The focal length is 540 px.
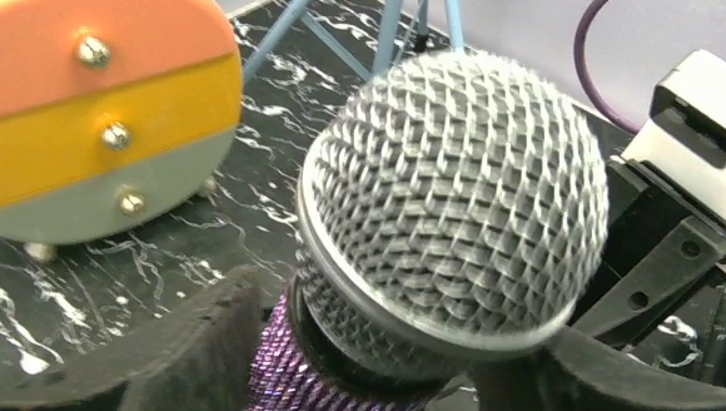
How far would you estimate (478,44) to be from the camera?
0.857m

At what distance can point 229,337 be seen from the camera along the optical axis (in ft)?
0.371

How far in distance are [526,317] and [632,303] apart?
19.3 centimetres

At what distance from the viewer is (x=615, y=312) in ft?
0.804

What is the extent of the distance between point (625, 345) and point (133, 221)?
408mm

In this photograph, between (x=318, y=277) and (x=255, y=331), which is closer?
(x=318, y=277)

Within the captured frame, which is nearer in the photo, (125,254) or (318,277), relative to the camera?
(318,277)

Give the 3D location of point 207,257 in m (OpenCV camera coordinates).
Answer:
(-0.145, 0.048, 0.506)

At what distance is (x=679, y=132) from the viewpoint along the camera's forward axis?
9.66 inches

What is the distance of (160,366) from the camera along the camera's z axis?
0.258 ft

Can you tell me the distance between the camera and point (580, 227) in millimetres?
81

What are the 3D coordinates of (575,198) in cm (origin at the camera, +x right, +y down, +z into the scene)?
(3.2, -0.1, 8.1)

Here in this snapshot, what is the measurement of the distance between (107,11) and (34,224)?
185 millimetres

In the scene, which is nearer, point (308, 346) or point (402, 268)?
point (402, 268)

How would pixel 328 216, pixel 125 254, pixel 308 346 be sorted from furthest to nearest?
1. pixel 125 254
2. pixel 308 346
3. pixel 328 216

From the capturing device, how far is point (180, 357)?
0.278 ft

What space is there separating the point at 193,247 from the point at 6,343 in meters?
0.165

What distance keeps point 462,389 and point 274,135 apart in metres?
0.345

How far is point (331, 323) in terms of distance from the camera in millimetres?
96

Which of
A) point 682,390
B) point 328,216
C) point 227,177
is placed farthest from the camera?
point 227,177

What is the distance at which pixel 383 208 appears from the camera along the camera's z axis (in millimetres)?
81

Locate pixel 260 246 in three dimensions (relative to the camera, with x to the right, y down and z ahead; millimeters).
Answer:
(-98, 39, 524)

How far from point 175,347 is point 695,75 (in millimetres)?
233
